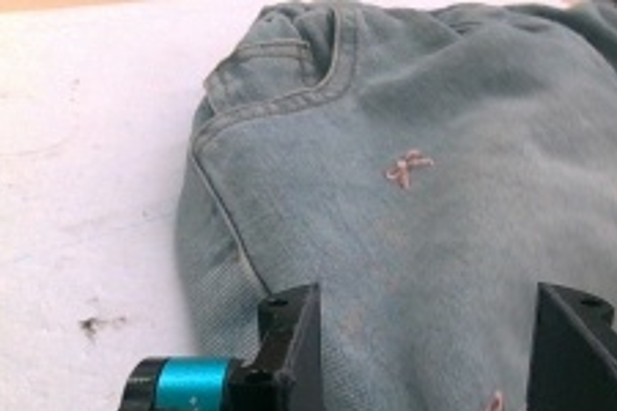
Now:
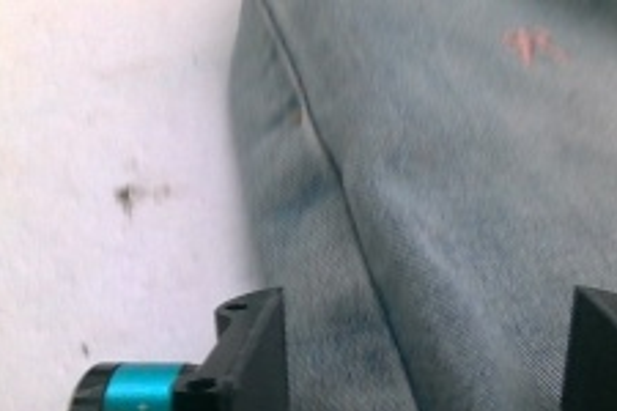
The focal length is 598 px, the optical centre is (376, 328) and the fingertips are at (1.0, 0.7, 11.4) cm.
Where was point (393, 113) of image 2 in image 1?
[312, 251]
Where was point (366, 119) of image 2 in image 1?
[292, 256]
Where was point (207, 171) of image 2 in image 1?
[156, 302]
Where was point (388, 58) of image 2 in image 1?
[303, 211]
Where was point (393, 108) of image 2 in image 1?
[311, 247]
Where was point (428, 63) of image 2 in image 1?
[331, 211]
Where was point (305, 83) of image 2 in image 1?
[241, 231]
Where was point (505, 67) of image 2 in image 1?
[389, 200]
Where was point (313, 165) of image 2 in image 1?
[252, 291]
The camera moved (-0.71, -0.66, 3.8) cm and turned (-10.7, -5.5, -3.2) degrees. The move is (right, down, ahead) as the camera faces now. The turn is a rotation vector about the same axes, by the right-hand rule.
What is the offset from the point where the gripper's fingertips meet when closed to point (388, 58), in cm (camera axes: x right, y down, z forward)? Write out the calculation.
Same point in image 1: (303, 211)
Lens distortion: small
With the camera's turn undone = (303, 211) rotated by (10.7, 5.5, 3.2) degrees = (369, 88)
Shift in y = 88 - 58 = 30 px
Pixels from centre = 88 - 328 = -240 px
Depth = (focal length * move down - pixels from centre * move ahead) / shift = (598 * (-0.66) - (-240) * 3.8) / 30 = (-394.68 - (-912)) / 30 = 517.32 / 30 = 17.2 cm
Right of the camera = (x - centre x) * depth / focal length = (388 - 376) * 17.2 / 598 = 0.3 cm
Down from the camera = (y - centre y) * depth / focal length = (58 - 328) * 17.2 / 598 = -7.8 cm
From the fingertips = (right, down, depth) - fingertips = (0.3, -7.8, 17.2) - (1.0, 0.7, 11.4) = (-0.7, -8.5, 5.8) cm
Between the fingers? no
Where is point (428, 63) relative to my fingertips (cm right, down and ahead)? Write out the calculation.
Same point in image 1: (331, 211)
Lens distortion: small
With the camera's turn undone = (331, 211) rotated by (10.7, 5.5, 3.2) degrees = (398, 89)
Shift in x = 398 - 428 = -30 px
Pixels from centre = 398 - 376 = 22 px
Depth = (focal length * move right - pixels from centre * move ahead) / shift = (598 * (-0.71) - 22 * 3.8) / (-30) = (-424.58 - 83.6) / (-30) = -508.18 / (-30) = 16.9 cm
Right of the camera = (x - centre x) * depth / focal length = (428 - 376) * 16.9 / 598 = 1.5 cm
Down from the camera = (y - centre y) * depth / focal length = (63 - 328) * 16.9 / 598 = -7.5 cm
From the fingertips = (right, down, depth) - fingertips = (1.5, -7.5, 16.9) - (1.0, 0.7, 11.4) = (0.5, -8.2, 5.5) cm
Between the fingers? no
